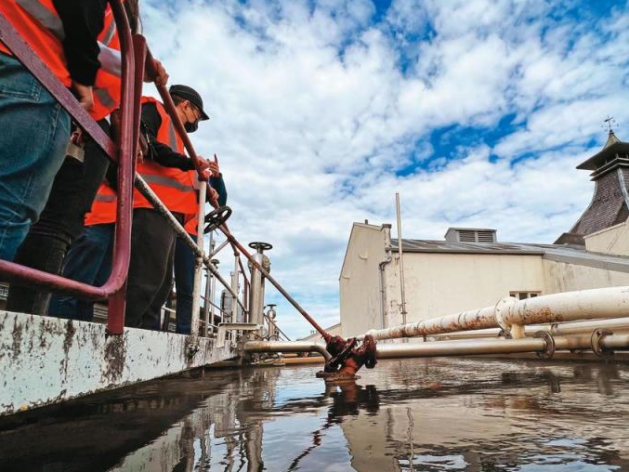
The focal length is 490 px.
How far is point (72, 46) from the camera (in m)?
1.685
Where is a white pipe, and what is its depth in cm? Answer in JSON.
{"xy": [495, 347], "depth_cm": 355.3}
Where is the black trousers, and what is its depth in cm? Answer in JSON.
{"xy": [59, 222], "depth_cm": 195.5}
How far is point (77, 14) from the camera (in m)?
1.644
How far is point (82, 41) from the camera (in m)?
1.683
